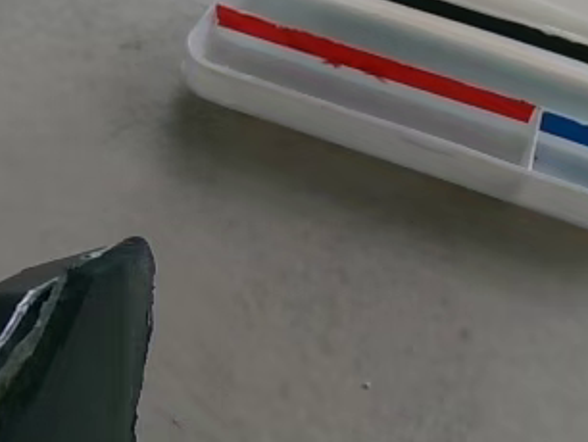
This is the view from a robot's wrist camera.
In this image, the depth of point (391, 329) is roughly 9in.
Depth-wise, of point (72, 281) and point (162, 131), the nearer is point (72, 281).
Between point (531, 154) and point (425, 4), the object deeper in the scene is point (425, 4).
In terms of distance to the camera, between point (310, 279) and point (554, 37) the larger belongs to point (554, 37).
